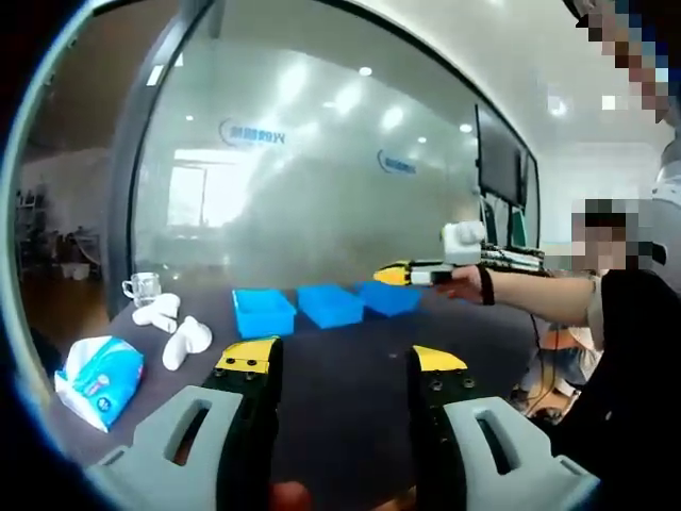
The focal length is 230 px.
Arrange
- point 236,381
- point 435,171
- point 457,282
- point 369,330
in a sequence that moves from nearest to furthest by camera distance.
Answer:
point 236,381 → point 457,282 → point 369,330 → point 435,171

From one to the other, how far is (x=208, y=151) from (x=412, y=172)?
2.919 ft

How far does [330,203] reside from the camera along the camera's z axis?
82.6 centimetres

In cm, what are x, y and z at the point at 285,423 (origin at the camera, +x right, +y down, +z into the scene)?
(-6.9, 19.6, 18.8)

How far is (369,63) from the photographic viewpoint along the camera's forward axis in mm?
834

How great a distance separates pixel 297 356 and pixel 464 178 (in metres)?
1.42

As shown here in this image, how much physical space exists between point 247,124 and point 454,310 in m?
0.89

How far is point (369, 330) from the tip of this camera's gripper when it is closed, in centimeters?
37.1

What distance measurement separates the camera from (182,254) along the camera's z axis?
22.67 inches

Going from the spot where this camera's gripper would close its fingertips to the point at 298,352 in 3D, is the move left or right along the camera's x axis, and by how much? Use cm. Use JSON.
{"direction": "left", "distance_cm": 8.2}

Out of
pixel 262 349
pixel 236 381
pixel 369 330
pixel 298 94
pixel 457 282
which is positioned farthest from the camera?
pixel 298 94

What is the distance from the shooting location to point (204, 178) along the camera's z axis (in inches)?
23.08

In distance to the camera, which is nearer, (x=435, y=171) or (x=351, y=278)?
(x=351, y=278)

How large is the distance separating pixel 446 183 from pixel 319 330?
110.6cm

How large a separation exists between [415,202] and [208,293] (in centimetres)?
96.2

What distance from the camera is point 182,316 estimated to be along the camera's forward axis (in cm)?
40.0

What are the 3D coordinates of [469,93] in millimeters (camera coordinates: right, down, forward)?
(1005, -1266, 1332)

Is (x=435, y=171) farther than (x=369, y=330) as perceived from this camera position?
Yes

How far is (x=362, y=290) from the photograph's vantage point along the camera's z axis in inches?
25.74

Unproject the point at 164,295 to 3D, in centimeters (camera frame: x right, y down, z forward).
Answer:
(-40.1, 10.5, 36.6)

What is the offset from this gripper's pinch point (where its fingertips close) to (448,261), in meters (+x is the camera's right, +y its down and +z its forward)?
(0.165, -0.028, 0.214)

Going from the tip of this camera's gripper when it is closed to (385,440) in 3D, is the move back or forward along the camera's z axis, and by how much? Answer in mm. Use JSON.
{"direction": "forward", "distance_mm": 47}

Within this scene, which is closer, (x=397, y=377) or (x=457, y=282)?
(x=397, y=377)

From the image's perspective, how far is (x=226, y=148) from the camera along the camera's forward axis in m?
0.61

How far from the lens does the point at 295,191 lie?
2.465 ft

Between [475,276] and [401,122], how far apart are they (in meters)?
0.92

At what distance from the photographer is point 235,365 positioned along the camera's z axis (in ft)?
0.26
